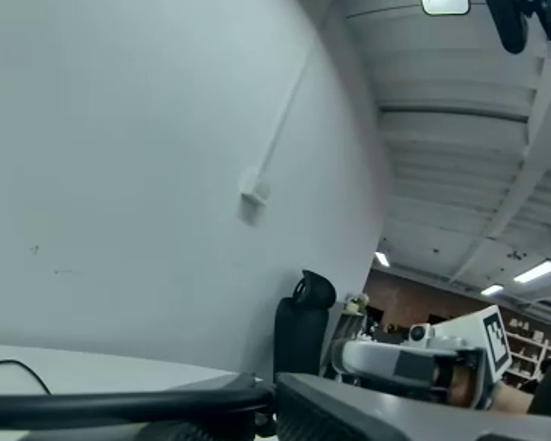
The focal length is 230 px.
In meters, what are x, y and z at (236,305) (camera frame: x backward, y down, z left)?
(-0.806, 0.320, 0.148)

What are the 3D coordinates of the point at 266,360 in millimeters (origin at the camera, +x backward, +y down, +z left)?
(-1030, 717, 43)

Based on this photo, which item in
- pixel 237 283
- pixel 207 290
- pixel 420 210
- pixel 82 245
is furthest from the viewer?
pixel 420 210

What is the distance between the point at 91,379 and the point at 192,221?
46.7 cm

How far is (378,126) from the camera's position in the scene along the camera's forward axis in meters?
1.777

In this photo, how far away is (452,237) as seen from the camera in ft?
10.157

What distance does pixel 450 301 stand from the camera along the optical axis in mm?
3840

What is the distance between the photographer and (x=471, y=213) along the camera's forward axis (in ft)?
7.875

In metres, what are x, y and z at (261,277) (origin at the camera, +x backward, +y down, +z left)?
(-0.901, 0.229, 0.055)

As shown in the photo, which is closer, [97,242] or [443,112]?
[97,242]

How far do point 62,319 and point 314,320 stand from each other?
3.320 ft

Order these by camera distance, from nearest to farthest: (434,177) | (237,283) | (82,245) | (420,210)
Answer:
1. (82,245)
2. (237,283)
3. (434,177)
4. (420,210)

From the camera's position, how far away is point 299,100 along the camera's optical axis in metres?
0.929

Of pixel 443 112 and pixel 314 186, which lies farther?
pixel 443 112

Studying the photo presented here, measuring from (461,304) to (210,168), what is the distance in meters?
5.325

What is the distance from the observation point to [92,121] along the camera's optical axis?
39.7 centimetres

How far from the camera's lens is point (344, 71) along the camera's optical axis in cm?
121.6

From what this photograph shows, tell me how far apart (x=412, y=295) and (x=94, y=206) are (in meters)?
5.272

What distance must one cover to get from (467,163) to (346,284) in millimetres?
1642

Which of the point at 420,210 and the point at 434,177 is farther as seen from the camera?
the point at 420,210

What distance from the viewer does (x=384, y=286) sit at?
4526 mm

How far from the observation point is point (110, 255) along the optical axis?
457 mm

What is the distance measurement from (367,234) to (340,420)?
2.103 metres
